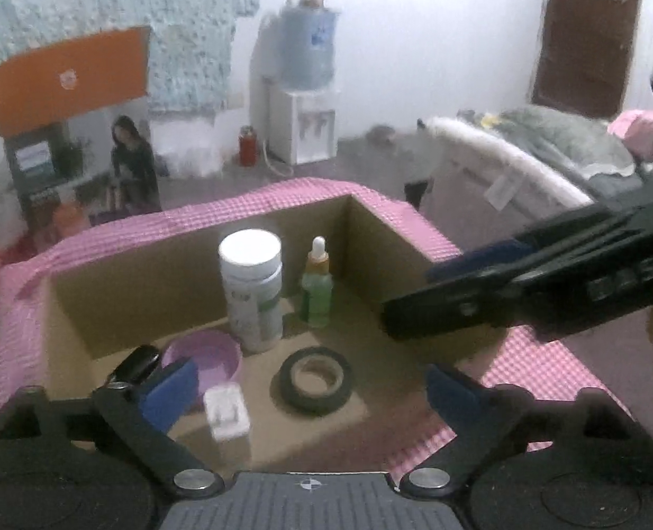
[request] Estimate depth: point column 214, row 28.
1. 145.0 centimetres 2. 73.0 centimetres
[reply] 1
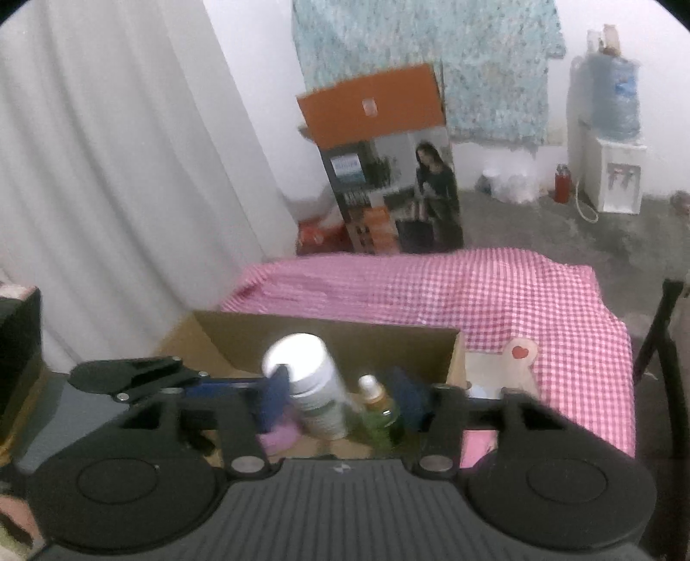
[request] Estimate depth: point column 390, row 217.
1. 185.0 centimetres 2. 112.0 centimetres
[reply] 2
